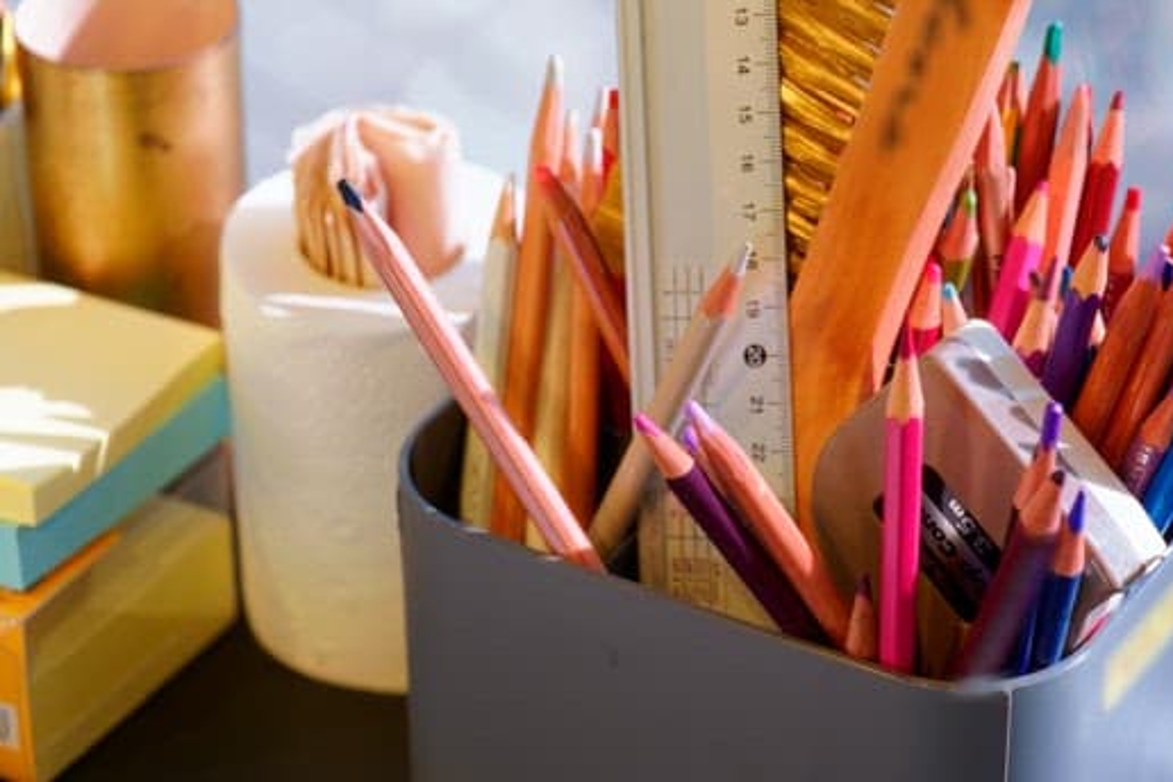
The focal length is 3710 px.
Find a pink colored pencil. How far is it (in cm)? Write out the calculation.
Pixel: (467, 385)
Endpoints: (339, 180), (589, 567)
Size in pixels = √((589 - 339)² + (567 - 180)²) = 461 px
Physical size ≈ 9.3 cm
Depth = focal length × physical size / size in pixels = 3710 × 9.3 / 461 = 74.8 cm
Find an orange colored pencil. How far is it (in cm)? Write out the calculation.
Pixel: (533, 298)
Endpoints: (510, 539), (555, 57)
Size in pixels = √((555 - 510)² + (539 - 57)²) = 484 px
Physical size ≈ 10.3 cm
Depth = focal length × physical size / size in pixels = 3710 × 10.3 / 484 = 79.0 cm
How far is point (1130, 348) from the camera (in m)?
0.734
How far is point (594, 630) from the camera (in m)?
0.752
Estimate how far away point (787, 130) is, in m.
0.748
